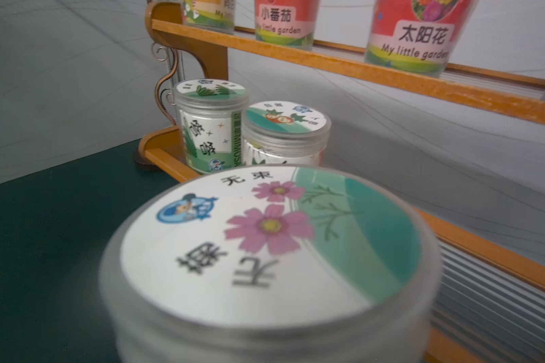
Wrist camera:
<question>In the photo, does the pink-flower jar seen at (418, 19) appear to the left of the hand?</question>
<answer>No</answer>
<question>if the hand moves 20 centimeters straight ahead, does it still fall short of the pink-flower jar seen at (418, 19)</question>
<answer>No</answer>
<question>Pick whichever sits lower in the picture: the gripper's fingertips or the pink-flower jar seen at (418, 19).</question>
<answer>The gripper's fingertips</answer>
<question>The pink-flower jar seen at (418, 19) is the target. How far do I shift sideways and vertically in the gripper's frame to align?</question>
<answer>Right by 8.6 centimeters, then up by 11.1 centimeters</answer>
